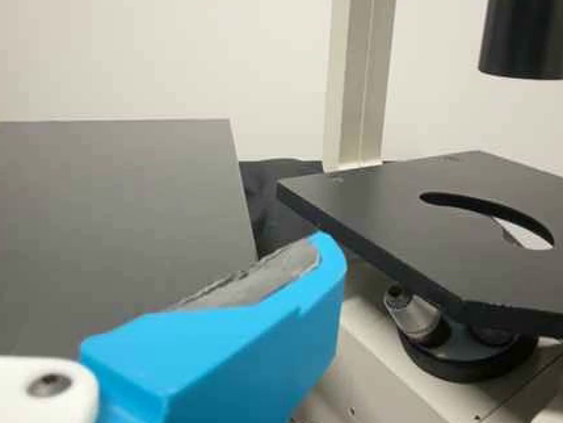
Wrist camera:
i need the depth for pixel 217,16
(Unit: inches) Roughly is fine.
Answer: 37 in
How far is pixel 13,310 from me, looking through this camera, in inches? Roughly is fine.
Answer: 10 in
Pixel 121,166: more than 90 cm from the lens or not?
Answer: no
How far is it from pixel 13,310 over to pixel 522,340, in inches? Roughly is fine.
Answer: 10 in
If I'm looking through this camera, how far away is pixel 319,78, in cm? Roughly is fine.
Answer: 101 cm
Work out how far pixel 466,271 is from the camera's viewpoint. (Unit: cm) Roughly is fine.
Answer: 26 cm
